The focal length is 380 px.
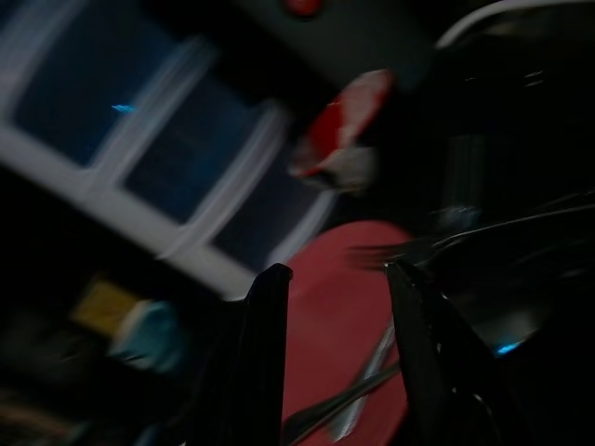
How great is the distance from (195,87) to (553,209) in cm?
31.8

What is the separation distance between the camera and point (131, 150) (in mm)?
355

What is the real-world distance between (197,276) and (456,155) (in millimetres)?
309

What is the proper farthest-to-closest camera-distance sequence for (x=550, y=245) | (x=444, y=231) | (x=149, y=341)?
1. (x=149, y=341)
2. (x=444, y=231)
3. (x=550, y=245)

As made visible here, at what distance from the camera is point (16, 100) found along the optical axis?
0.323m

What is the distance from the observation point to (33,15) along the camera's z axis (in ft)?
1.010

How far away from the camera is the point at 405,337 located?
0.084 m

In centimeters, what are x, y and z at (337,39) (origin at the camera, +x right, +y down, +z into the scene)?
(4.0, -19.9, 41.6)

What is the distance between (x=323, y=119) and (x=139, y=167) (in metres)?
0.205

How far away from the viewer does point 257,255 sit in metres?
0.423

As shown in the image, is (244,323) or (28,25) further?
(28,25)

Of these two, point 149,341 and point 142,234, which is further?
point 149,341

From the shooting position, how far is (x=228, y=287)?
0.453m

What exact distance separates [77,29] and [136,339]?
0.406m

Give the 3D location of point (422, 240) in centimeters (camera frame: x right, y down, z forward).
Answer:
(8.7, 1.3, 27.4)

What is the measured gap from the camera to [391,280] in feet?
0.325

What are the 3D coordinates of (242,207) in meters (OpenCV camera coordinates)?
(-0.064, -0.015, 0.410)

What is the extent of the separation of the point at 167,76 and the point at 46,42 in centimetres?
9.6

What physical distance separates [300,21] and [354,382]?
1.189ft

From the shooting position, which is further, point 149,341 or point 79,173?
point 149,341

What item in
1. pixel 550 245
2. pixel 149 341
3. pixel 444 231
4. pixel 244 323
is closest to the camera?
pixel 244 323

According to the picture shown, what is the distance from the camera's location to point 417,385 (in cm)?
7.5

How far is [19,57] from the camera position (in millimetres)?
309
